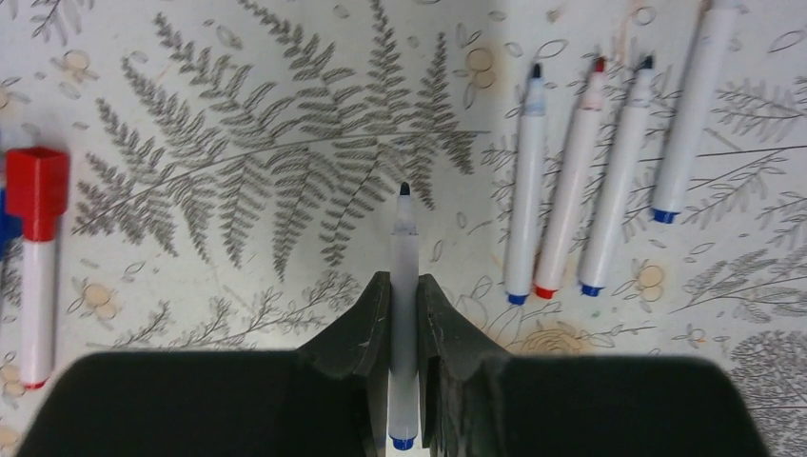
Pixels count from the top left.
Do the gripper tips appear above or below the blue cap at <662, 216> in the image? Below
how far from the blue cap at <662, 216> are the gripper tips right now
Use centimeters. Roughly 10 cm
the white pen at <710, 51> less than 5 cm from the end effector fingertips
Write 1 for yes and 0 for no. 0
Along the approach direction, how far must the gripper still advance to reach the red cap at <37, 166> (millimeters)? Roughly 26 mm
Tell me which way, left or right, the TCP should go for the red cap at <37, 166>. Left
